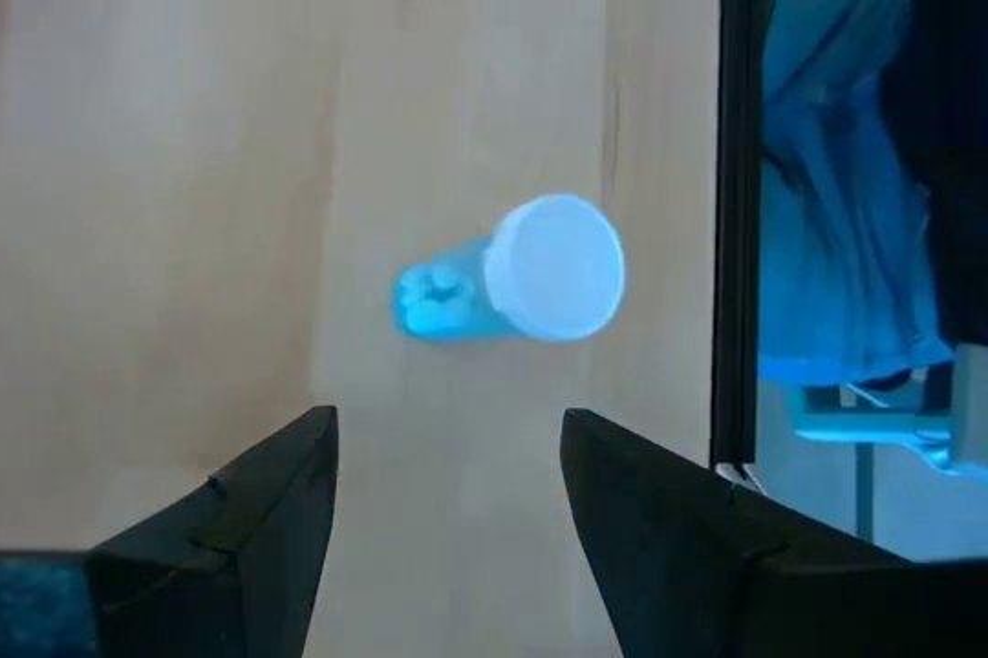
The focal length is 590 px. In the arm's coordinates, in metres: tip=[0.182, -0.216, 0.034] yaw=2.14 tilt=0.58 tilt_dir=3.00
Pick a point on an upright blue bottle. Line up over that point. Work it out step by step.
Upright blue bottle: at (522, 284)
Spot straight below the gripper: (366, 420)
Error right in the image ≈ 0.009 m
Error up in the image ≈ 0.027 m
Image right, in the arm's axes = (cos(yaw), sin(yaw)) = (cos(2.14), sin(2.14)) = (-0.539, 0.842)
Image up, in the arm's axes = (-sin(yaw), cos(yaw)) = (-0.842, -0.539)
Move = error right * image right + error up * image up = 0.009 * (-0.539, 0.842) + 0.027 * (-0.842, -0.539) = (-0.028, -0.007) m
New position = tip + move = (0.182, -0.216) + (-0.028, -0.007) = (0.154, -0.223) m
Length of the move = sqrt((-0.028)^2 + (-0.007)^2) = 0.029 m
Lined up to begin with (within 0.02 m)? 0.029 >= 0.02, so no
